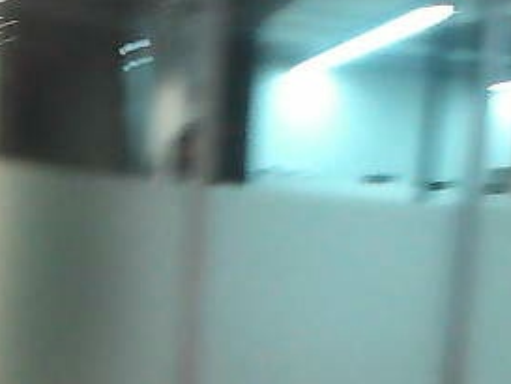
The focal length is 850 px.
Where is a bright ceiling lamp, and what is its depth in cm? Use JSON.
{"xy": [423, 17], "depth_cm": 286.3}
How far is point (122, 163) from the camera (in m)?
2.855
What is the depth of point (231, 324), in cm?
276.0
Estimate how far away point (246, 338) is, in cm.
277.3
